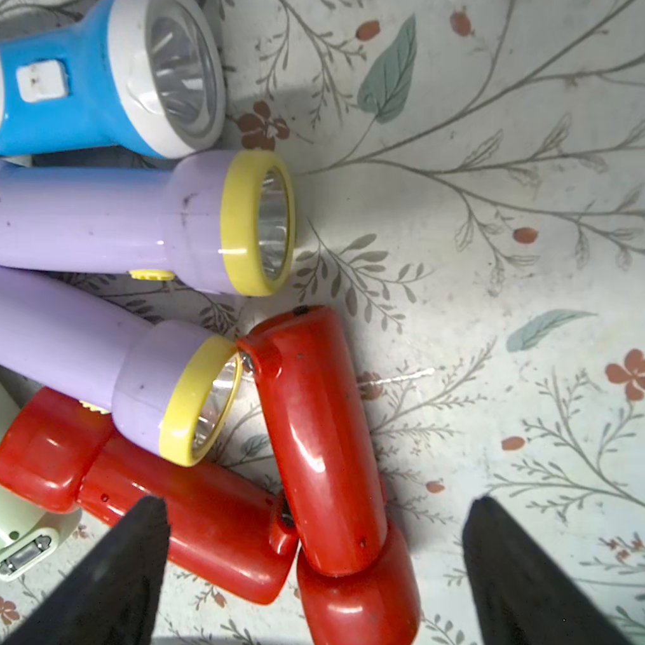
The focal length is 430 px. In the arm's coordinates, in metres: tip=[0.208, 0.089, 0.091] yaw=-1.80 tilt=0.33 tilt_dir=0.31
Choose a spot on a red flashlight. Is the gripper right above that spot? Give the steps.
Red flashlight: pixel (311, 426)
Spot straight below the gripper: (352, 400)
Error right in the image ≈ -0.013 m
Error up in the image ≈ -0.006 m
Image right, in the arm's axes = (cos(yaw), sin(yaw)) = (cos(-1.80), sin(-1.80)) = (-0.227, -0.974)
Image up, in the arm's axes = (-sin(yaw), cos(yaw)) = (0.974, -0.227)
Move = error right × image right + error up × image up = -0.013 × (-0.227, -0.974) + (-0.006) × (0.974, -0.227) = (-0.003, 0.014) m
Target = tip + move = (0.208, 0.089) + (-0.003, 0.014) = (0.205, 0.103) m
Distance to move = √((-0.003)² + 0.014²) = 0.014 m
Lined up (within 0.02 m)? 0.014 < 0.02, so yes
